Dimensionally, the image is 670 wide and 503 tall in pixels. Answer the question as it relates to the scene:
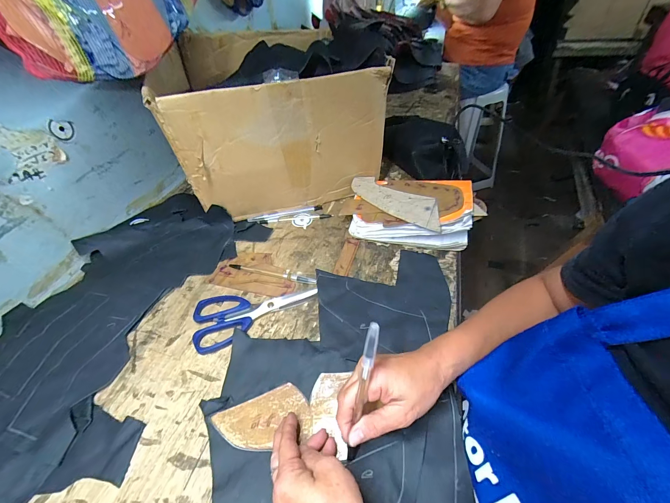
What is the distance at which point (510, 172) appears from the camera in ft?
5.63

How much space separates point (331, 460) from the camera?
0.24 m

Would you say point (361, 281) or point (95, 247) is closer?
point (361, 281)

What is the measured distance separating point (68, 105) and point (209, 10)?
0.47m

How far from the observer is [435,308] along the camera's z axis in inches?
15.93

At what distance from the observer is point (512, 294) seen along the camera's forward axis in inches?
13.82

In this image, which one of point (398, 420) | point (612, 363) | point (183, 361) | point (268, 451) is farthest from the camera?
point (183, 361)

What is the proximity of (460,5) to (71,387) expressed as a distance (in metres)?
1.61

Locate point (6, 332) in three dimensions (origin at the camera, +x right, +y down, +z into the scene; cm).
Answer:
(-46.7, 11.5, 41.0)

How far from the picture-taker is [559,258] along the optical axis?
98.8 cm

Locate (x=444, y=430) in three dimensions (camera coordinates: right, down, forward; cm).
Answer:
(11.6, 18.8, 30.2)

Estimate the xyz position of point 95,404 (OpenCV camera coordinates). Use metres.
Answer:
(-0.287, 0.183, 0.346)

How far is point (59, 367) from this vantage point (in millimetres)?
362

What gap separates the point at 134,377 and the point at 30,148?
1.215 ft

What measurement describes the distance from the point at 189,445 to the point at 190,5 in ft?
2.01

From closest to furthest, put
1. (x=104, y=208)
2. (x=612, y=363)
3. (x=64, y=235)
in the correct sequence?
(x=612, y=363)
(x=64, y=235)
(x=104, y=208)

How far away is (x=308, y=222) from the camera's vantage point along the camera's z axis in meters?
0.56

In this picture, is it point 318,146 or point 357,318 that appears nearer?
point 357,318

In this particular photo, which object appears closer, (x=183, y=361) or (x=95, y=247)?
(x=183, y=361)

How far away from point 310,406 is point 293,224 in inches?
12.86

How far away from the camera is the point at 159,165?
635mm

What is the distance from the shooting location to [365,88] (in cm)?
44.8

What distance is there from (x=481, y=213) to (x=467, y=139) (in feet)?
4.77
